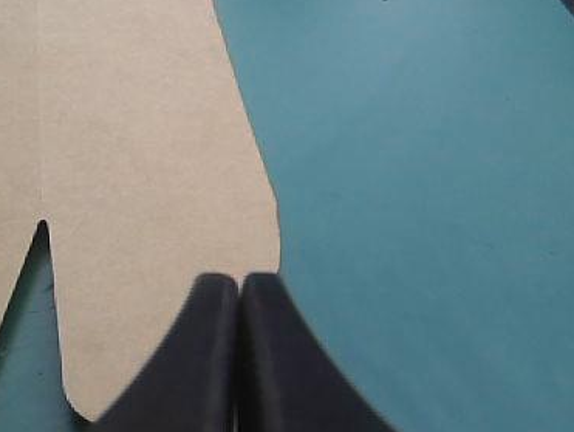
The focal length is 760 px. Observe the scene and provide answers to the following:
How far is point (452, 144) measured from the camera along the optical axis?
394mm

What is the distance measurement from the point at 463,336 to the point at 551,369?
3.4 cm

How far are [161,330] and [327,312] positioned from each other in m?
0.067

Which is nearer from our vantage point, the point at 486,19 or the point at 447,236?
the point at 447,236

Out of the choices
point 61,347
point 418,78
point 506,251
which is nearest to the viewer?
point 61,347

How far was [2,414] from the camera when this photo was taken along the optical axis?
0.271 metres

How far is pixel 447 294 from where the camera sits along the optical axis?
33.1 cm

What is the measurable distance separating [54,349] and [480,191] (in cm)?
20.7

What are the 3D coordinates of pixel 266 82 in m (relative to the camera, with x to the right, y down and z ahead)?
(-0.011, -0.072, 0.407)

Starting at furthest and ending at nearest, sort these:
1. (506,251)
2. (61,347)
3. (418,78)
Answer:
(418,78)
(506,251)
(61,347)

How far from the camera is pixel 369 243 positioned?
343 mm

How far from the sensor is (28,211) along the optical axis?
0.328 meters

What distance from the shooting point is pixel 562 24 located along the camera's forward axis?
0.481 m

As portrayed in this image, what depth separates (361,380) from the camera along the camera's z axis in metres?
0.299

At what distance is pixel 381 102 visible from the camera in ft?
1.341

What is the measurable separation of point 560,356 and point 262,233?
12.7 centimetres

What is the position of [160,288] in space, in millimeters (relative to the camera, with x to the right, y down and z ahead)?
(-51, 29, 312)

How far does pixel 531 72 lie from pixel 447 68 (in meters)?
0.048

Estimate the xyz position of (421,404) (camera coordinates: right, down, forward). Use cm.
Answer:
(4.9, 6.8, 29.6)

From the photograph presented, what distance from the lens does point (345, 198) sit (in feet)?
1.178

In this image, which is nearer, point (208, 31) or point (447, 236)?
point (447, 236)

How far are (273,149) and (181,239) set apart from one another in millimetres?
73

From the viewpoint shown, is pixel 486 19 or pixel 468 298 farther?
pixel 486 19
